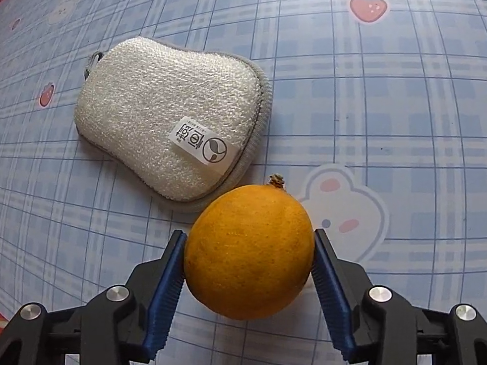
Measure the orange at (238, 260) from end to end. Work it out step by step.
True span ~ 5.1 cm
Endpoints: (192, 294), (307, 213)
Apparent span = sqrt((307 - 192)**2 + (294 - 213)**2) = 141 px
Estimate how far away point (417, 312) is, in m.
0.069
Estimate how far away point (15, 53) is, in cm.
34.9
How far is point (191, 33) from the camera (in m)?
0.211
